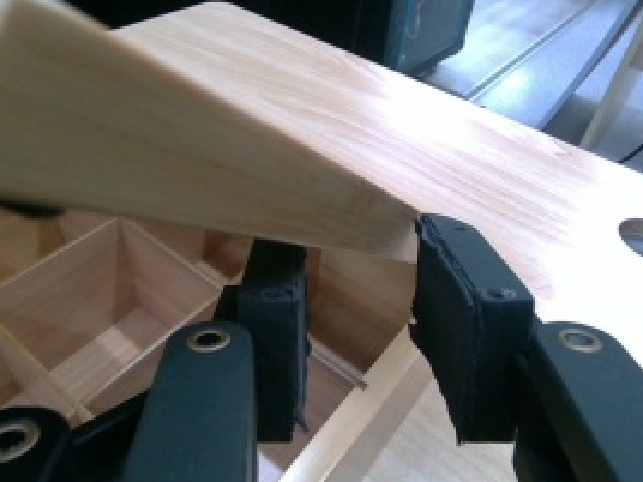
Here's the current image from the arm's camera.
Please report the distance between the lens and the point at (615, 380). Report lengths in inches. Roughly 2.5 in.
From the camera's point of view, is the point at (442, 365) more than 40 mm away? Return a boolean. true
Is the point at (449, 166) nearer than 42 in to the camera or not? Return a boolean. true
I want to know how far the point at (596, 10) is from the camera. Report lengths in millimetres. The camera is 2672 mm from the point at (596, 10).
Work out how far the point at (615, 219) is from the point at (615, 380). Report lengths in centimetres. It's about 38.0 cm.
